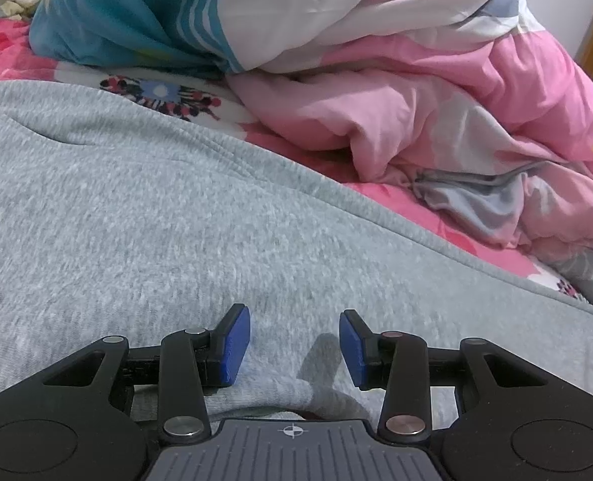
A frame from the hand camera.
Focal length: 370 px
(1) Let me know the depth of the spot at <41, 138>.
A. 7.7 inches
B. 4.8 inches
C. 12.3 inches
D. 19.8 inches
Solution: A
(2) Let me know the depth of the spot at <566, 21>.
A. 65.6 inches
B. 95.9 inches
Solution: A
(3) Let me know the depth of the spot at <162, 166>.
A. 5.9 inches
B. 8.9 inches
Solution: B
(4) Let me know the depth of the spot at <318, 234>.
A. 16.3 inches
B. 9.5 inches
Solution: B
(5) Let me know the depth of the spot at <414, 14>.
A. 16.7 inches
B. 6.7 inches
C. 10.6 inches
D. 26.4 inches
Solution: C
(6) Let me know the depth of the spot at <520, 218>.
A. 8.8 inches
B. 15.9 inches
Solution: B
